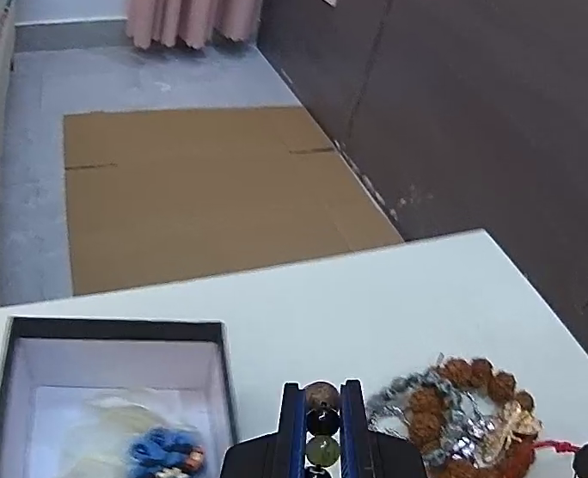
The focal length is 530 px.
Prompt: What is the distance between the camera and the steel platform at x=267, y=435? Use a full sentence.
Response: I'd need a view that shows the steel platform, and this one doesn't.

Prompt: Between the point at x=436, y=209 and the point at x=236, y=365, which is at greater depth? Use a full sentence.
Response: Between the point at x=436, y=209 and the point at x=236, y=365, the greater distance from the camera belongs to the point at x=436, y=209.

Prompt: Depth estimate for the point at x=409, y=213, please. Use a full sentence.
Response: The camera's distance to the point at x=409, y=213 comes out to 44.2 inches.

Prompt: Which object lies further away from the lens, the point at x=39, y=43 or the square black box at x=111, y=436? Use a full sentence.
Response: Of the point at x=39, y=43 and the square black box at x=111, y=436, the camera is farther from the point at x=39, y=43.

